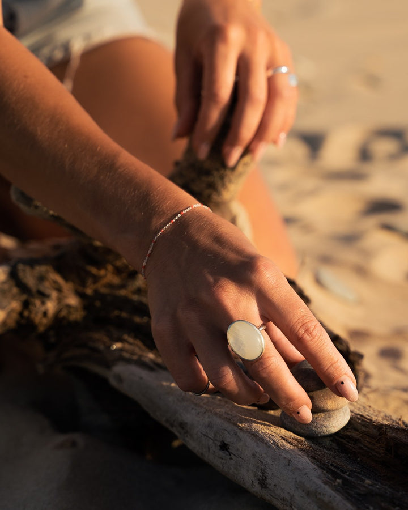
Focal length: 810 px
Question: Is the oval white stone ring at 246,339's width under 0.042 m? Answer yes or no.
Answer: yes

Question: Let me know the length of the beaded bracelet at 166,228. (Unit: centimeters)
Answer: The maximum extent of the beaded bracelet at 166,228 is roughly 5.2 cm.

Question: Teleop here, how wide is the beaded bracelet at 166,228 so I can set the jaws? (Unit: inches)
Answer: The real width of the beaded bracelet at 166,228 is roughly 0.1 in.

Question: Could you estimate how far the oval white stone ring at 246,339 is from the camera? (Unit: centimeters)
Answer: The distance between the lens and the oval white stone ring at 246,339 is 43.0 cm.

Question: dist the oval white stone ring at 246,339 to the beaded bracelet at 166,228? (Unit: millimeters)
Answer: Measured in 3D, the distance from the oval white stone ring at 246,339 to the beaded bracelet at 166,228 is 88 mm.

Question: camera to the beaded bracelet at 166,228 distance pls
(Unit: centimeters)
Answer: In this image, the depth of the beaded bracelet at 166,228 is roughly 47.6 cm.

